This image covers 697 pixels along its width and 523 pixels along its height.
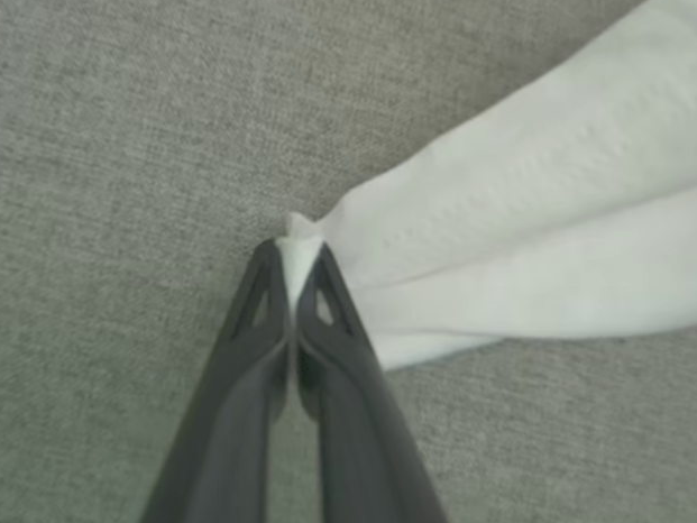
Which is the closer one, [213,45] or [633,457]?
[213,45]

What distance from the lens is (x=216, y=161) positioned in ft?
0.348

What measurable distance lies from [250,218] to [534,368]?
6.7 centimetres

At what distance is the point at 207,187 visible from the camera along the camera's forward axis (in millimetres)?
105

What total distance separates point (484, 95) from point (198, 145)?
0.212 feet

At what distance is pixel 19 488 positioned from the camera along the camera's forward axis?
0.093 metres

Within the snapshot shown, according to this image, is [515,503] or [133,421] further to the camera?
[515,503]

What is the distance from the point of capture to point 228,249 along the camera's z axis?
0.106 metres

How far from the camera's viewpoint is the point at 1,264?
0.093 meters

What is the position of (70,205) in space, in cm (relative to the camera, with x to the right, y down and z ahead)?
(-5.3, -1.1, 9.8)

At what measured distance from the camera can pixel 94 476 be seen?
9.7cm

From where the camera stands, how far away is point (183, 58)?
0.106 meters

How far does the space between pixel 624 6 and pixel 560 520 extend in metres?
0.121

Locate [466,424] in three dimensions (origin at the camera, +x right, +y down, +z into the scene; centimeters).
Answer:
(2.4, 3.3, 11.8)

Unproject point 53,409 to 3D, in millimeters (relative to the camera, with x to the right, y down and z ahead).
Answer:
(-54, 27, 95)

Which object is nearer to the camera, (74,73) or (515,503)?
(74,73)

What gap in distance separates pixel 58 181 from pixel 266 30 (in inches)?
2.09

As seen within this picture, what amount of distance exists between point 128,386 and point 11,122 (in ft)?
0.181

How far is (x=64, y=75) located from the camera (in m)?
0.099

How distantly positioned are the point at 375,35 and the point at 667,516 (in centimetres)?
12.3

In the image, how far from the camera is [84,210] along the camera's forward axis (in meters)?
0.098
